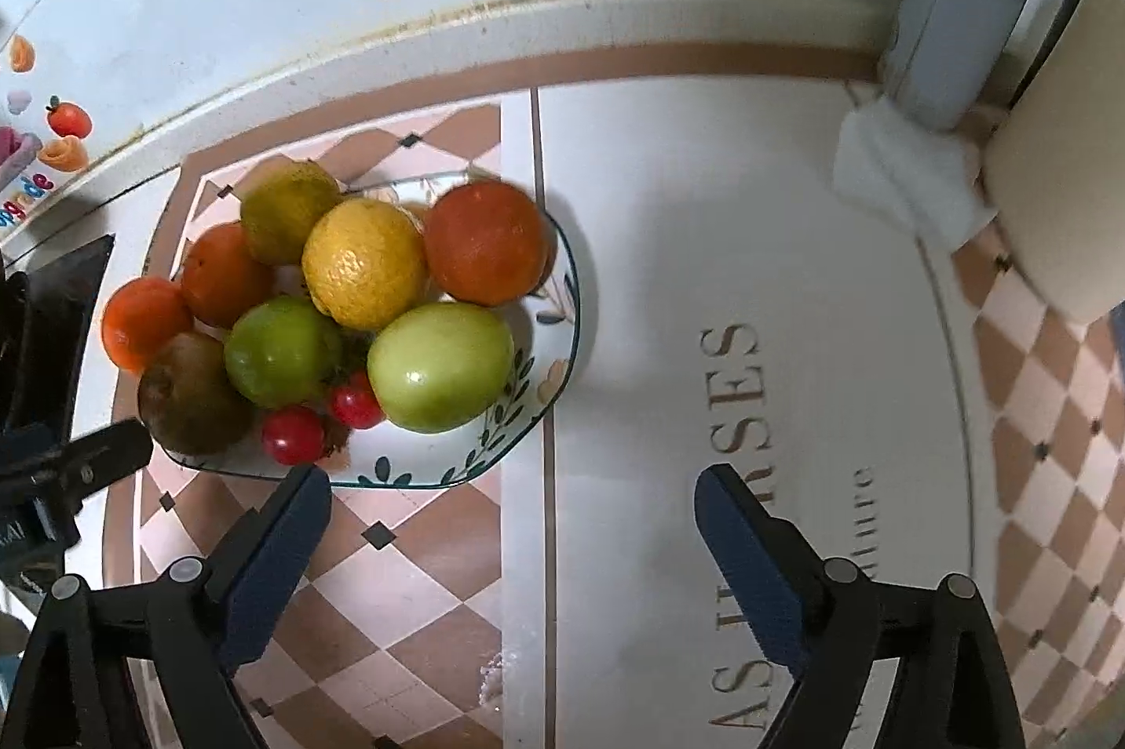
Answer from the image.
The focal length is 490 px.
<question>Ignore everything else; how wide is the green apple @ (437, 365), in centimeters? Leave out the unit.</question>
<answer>5.9</answer>
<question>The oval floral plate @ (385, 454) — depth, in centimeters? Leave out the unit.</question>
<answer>21.4</answer>
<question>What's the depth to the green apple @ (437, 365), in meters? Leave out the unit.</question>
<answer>0.181</answer>
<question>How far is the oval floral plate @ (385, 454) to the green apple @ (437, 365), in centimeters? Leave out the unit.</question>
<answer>6.2</answer>
